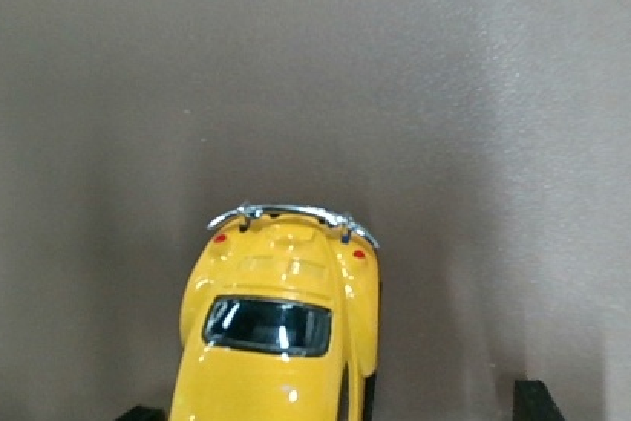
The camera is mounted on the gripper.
Current distance from fingertips to the yellow beetle car at pixel (x=271, y=406), in millimeters? No need to be exact. Just the number.
Answer:
55
